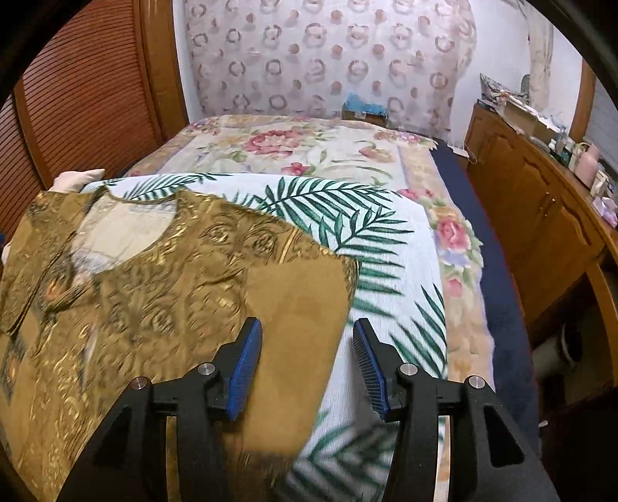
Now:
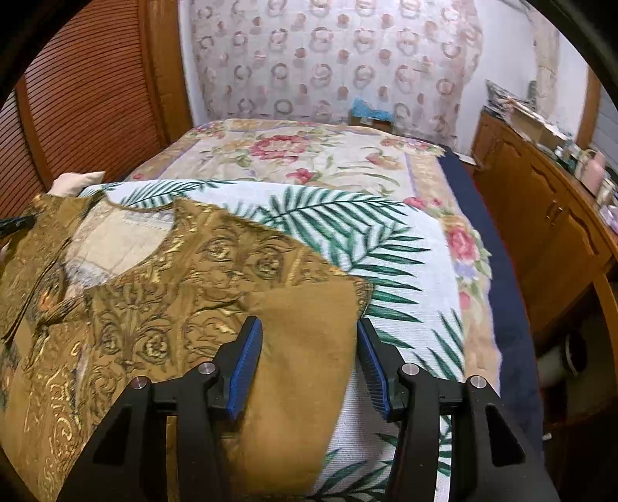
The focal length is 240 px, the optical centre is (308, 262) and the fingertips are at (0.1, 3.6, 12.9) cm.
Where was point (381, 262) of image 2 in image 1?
[366, 242]
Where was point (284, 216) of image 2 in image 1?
[278, 204]
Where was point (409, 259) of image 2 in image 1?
[393, 240]
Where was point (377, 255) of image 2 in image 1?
[363, 236]
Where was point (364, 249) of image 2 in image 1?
[351, 231]
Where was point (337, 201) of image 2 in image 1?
[326, 189]
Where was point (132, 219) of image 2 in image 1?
[135, 211]
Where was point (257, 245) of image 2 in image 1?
[254, 229]
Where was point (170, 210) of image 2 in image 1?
[172, 201]
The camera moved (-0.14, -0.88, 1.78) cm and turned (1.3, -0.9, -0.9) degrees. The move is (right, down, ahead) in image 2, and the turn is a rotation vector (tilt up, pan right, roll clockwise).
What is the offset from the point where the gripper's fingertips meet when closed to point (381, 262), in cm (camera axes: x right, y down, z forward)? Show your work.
Match in image 1: (366, 242)
Lens distortion: small
Without the rotation = (366, 242) rotated by (-1.3, 0.9, 0.9) degrees = (370, 248)
Parallax in y = 248 − 262 = -14 px
Pixels from centre = 248 − 262 = -14 px
Depth = (focal length × move down − pixels from centre × move ahead) ÷ parallax = (240 × (-0.88) − (-14) × 1.78) ÷ (-14) = (-211.2 − (-24.92)) ÷ (-14) = -186.28 ÷ (-14) = 13.3 cm
Right of the camera ≈ 4.2 cm
Down from the camera ≈ -0.1 cm
From the fingertips = (right, down, depth) − fingertips = (4.2, -0.1, 13.3) − (0.1, 3.6, 12.9) = (4.1, -3.7, 0.4) cm
Is that point where the fingertips would close? no
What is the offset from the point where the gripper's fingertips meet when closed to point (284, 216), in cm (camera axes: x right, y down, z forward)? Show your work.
Match in image 1: (278, 204)
Lens distortion: small
Without the rotation = (278, 204) rotated by (-1.3, 0.9, 0.9) degrees = (283, 209)
Parallax in y = 209 − 216 = -7 px, too small to triangulate
Depth by eye ≈ 16.3 cm
Right of the camera = (x − centre x) × depth ÷ focal length = (284 − 308) × 16.3 ÷ 240 = -1.6 cm
Down from the camera = (y − centre y) × depth ÷ focal length = (216 − 262) × 16.3 ÷ 240 = -3.1 cm
From the fingertips = (right, down, depth) − fingertips = (-1.6, -3.1, 16.3) − (0.1, 3.6, 12.9) = (-1.7, -6.7, 3.4) cm
Is that point where the fingertips would close? no
